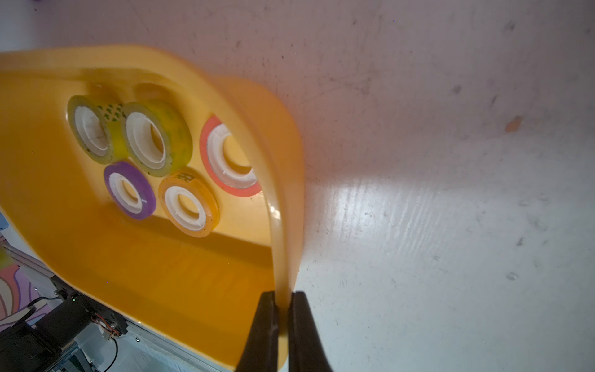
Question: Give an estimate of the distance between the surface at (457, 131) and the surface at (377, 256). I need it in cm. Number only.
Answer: 8.1

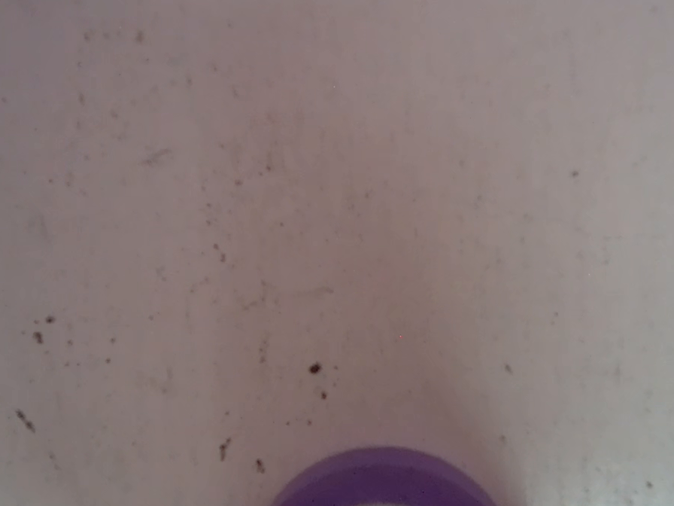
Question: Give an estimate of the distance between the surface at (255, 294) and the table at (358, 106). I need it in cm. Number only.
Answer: 3.6

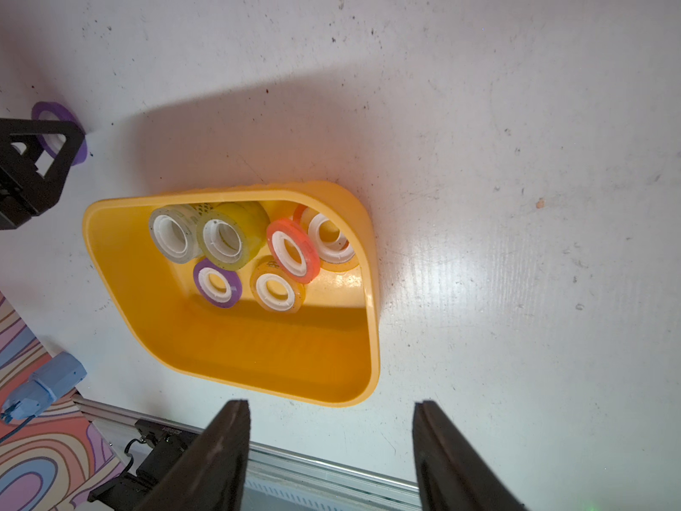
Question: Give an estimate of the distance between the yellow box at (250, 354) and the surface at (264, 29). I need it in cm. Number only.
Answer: 24.9

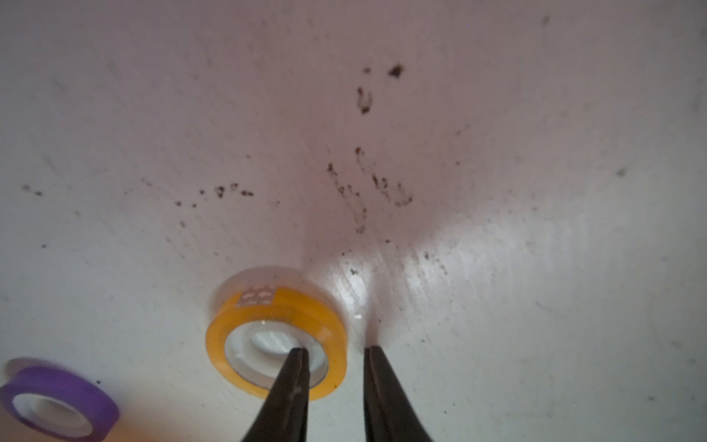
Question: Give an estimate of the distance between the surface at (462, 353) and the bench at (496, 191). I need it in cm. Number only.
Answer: 6.2

